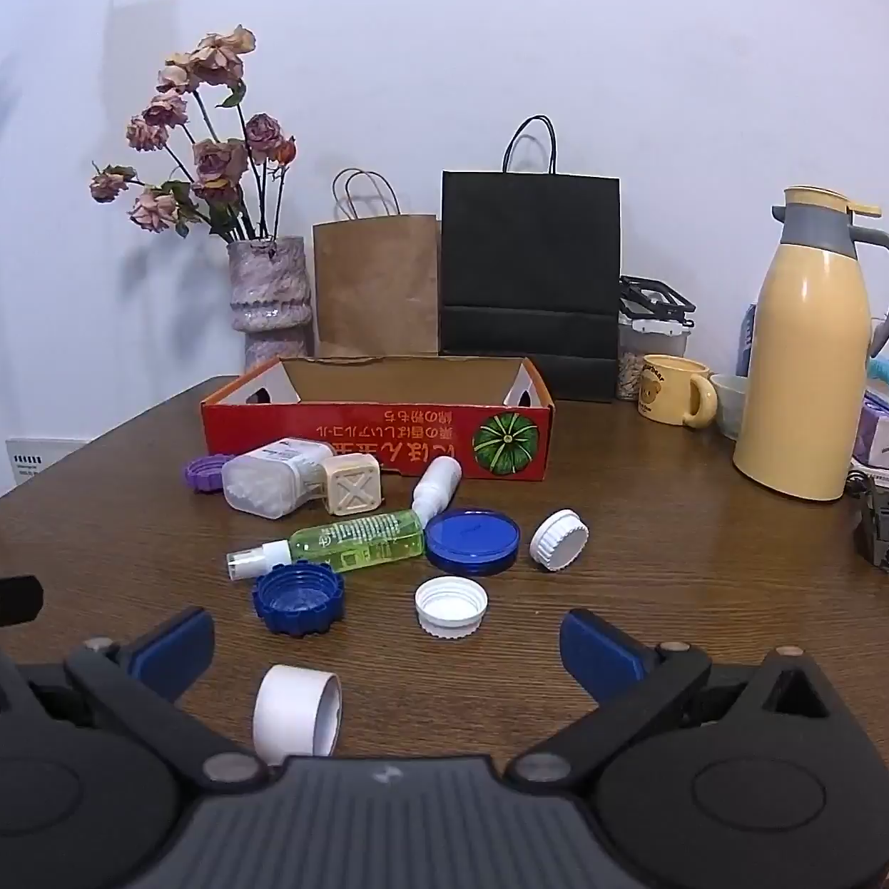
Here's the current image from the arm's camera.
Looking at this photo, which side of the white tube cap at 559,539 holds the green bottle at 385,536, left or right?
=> Left
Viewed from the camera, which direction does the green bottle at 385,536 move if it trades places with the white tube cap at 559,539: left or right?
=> Right
